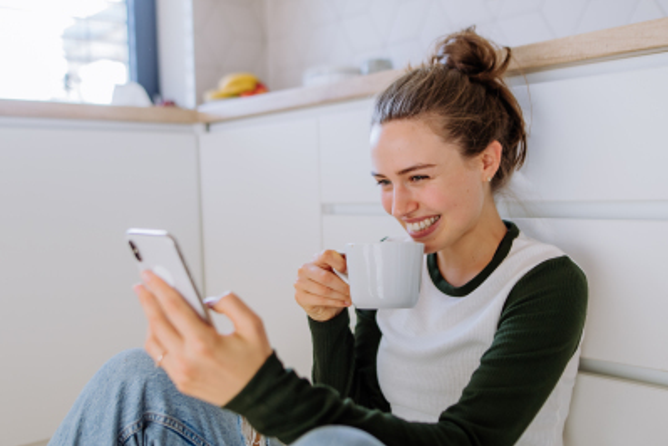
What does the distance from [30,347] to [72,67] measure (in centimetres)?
101

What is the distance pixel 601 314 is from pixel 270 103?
0.88 metres

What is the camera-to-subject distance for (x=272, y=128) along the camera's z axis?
1.55 meters

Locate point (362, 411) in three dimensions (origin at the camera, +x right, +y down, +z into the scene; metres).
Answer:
(0.03, 0.18, 0.65)

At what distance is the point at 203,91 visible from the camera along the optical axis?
2.17 metres

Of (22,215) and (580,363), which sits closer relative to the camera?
(580,363)

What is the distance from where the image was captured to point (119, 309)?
5.29ft

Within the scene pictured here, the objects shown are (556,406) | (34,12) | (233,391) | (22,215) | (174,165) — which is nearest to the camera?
(233,391)

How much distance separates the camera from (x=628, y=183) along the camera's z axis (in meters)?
0.91

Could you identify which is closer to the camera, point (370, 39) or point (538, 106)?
point (538, 106)

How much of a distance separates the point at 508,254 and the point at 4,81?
66.6 inches

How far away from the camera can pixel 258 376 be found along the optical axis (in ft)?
1.94

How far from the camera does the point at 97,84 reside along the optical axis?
2.16 meters

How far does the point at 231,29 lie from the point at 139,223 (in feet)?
2.90

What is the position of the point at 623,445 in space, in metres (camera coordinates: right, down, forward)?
(0.41, 0.31, 0.92)

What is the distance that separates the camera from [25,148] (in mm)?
1476

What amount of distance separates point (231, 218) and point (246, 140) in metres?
0.21

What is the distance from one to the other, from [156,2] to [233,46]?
31cm

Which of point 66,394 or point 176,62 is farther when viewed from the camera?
point 176,62

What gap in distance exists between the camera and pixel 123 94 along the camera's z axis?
6.65ft

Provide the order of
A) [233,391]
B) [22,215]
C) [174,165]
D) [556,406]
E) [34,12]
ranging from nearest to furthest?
[233,391], [556,406], [22,215], [174,165], [34,12]

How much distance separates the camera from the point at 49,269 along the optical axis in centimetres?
150

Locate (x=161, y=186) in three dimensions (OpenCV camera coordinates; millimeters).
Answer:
(-432, -90, 1706)
